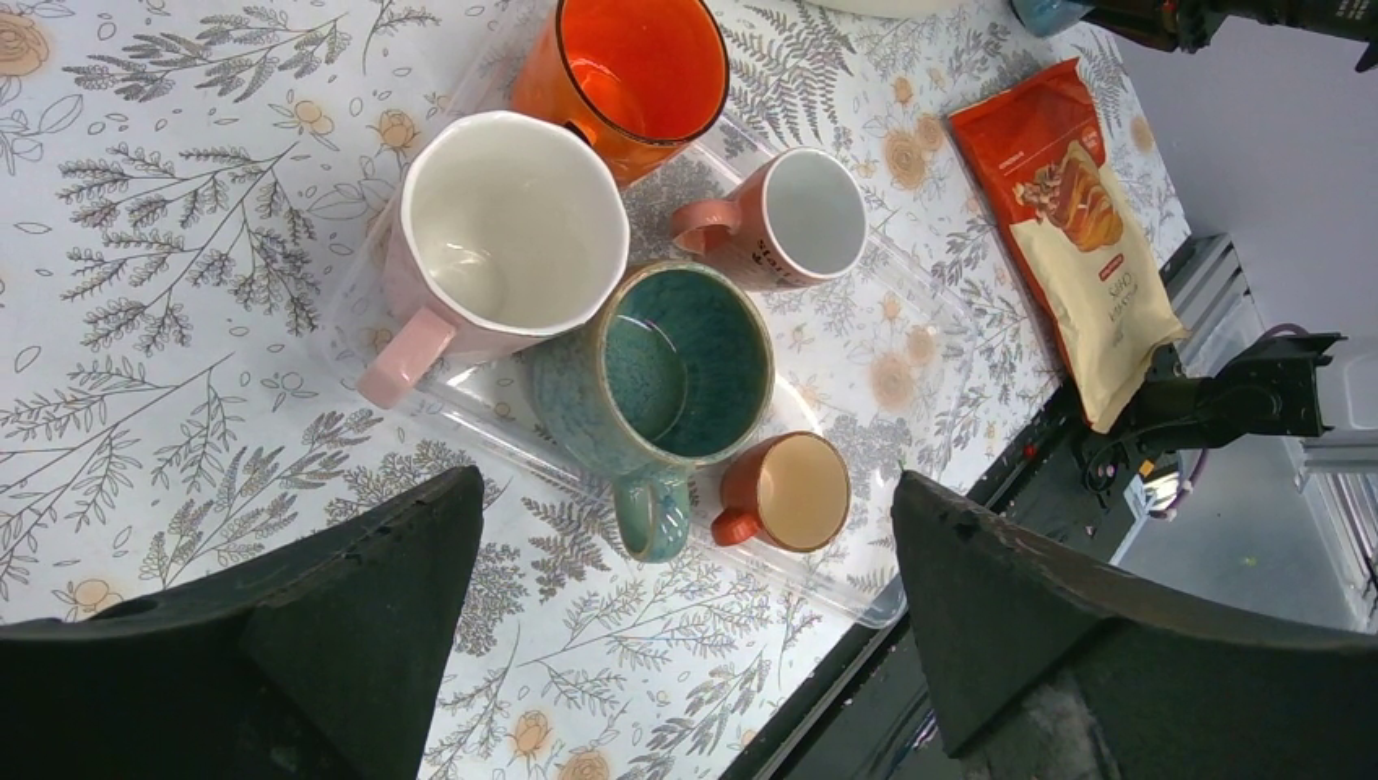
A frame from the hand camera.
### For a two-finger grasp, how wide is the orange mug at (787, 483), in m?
0.072 m

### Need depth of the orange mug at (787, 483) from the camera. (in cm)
37.1 cm

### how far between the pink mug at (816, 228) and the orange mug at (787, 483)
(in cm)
13.9 cm

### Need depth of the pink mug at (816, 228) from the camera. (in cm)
37.9 cm

